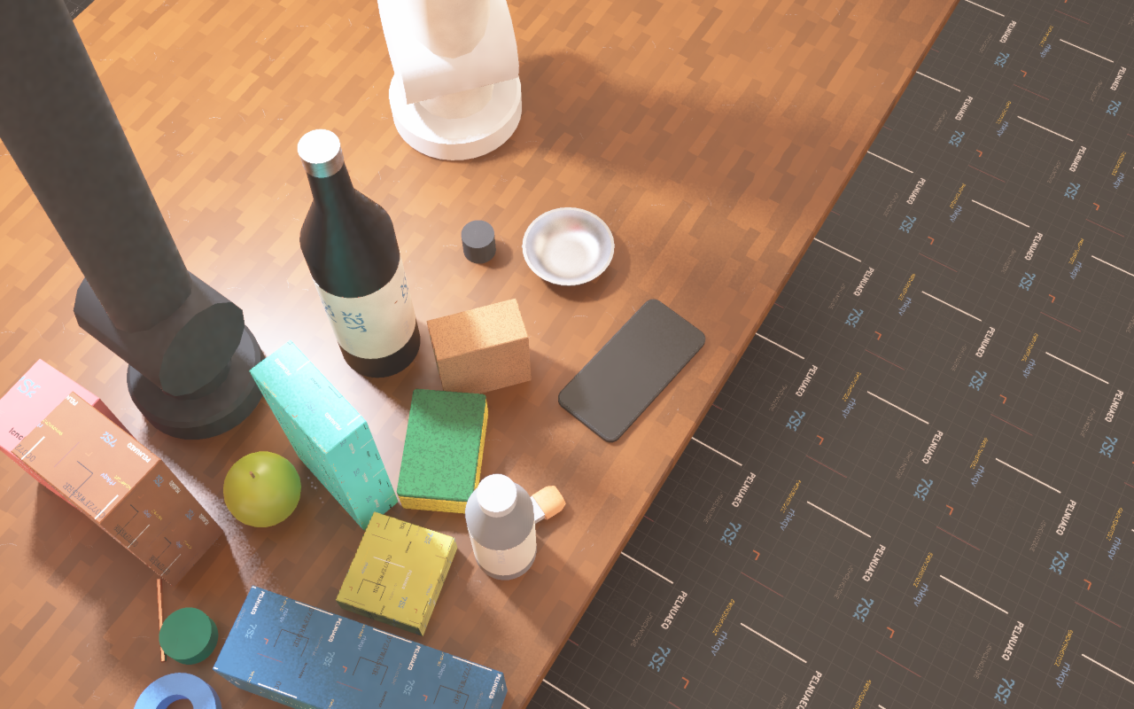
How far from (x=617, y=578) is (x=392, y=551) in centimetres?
70.7

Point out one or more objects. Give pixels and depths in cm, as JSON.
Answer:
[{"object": "plug", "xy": [547, 502], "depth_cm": 96.7}, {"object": "box", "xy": [397, 573], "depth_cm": 92.6}]

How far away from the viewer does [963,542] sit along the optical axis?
161.4 centimetres

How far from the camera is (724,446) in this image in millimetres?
1682

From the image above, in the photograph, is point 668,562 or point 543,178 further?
point 668,562

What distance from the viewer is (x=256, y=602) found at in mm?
869

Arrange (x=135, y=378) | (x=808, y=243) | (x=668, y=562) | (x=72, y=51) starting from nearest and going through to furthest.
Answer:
(x=72, y=51) → (x=135, y=378) → (x=808, y=243) → (x=668, y=562)

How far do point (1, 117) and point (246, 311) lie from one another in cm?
42.1

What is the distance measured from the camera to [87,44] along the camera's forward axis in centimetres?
122.7

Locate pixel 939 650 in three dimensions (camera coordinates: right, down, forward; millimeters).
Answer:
(520, 412, 1544)

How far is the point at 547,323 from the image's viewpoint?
106.8 centimetres

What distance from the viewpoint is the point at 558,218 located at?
1.105m

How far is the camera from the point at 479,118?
113.8 centimetres

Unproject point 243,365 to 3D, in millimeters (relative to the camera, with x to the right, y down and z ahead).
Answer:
(-295, 10, 1008)

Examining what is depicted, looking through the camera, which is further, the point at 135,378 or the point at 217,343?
the point at 135,378

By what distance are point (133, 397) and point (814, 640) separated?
990 millimetres

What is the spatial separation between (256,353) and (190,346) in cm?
12.1

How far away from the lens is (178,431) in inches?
39.02
